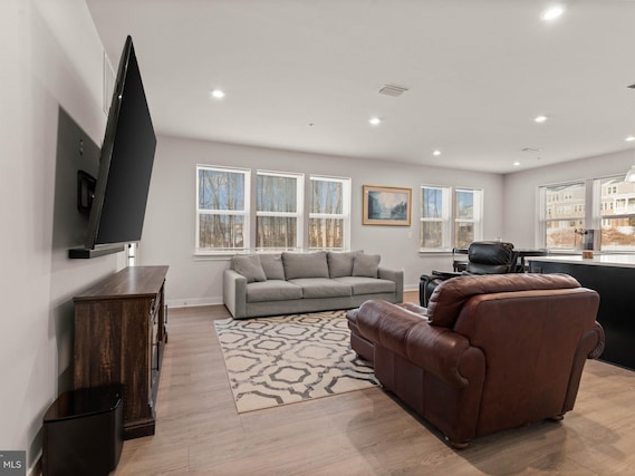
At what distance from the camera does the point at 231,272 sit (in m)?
4.50

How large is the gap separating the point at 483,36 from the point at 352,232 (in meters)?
3.88

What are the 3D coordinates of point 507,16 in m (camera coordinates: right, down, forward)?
(1.24, -1.45, 2.16)

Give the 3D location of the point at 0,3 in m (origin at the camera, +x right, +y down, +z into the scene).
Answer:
(-1.15, -0.85, 1.13)

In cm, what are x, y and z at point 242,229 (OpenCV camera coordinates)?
(-123, -15, 524)

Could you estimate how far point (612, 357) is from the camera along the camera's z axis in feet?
9.87

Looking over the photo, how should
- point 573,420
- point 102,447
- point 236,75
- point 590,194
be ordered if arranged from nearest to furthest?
point 102,447
point 573,420
point 236,75
point 590,194

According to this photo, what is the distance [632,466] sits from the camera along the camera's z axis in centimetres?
162

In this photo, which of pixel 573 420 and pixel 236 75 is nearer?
pixel 573 420

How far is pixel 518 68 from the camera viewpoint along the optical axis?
2.84m

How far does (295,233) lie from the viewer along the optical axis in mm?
5626

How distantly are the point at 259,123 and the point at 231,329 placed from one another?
2576 mm

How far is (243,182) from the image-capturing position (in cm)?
523

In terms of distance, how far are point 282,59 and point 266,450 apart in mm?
2754

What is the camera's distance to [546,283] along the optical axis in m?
1.79

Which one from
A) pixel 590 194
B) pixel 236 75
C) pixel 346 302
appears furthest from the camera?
pixel 590 194

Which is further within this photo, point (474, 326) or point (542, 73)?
point (542, 73)

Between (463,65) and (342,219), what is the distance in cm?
348

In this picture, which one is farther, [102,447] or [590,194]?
[590,194]

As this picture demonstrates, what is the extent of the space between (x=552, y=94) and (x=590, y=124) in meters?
1.38

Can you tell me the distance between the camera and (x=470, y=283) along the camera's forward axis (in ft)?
5.42

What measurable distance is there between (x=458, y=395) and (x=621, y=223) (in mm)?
5954

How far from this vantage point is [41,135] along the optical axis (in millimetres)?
1466
